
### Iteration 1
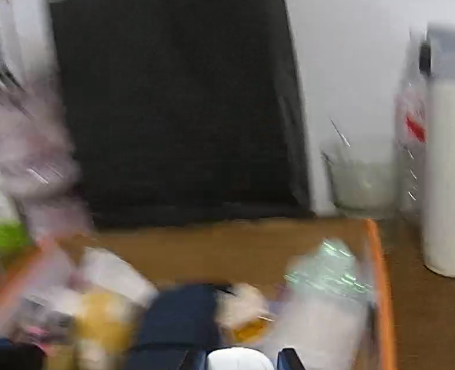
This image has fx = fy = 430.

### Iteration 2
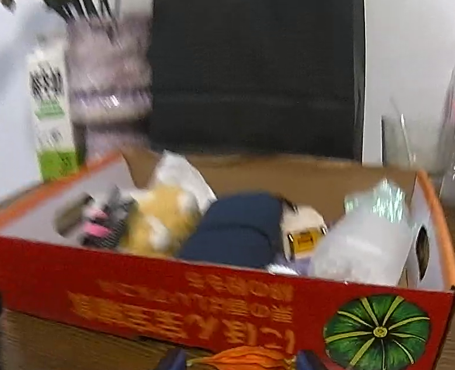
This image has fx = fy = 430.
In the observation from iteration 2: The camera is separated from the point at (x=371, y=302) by 8.0 inches.
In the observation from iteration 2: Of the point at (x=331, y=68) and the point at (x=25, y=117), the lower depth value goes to the point at (x=331, y=68).
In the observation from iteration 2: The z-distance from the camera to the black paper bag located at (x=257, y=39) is 18.3 inches.
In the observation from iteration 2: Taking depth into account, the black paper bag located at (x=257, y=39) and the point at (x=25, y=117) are 20.3 inches apart.
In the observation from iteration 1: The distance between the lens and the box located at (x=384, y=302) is 10.3 inches.
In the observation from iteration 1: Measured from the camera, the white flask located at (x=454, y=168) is 13.0 inches away.
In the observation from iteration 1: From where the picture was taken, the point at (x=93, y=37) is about 16.6 inches away.
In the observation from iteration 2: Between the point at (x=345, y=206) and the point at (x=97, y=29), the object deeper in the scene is the point at (x=97, y=29).
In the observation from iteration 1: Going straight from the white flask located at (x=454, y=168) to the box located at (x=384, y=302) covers 5.8 inches.
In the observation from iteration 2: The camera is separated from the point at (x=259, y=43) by 18.3 inches.
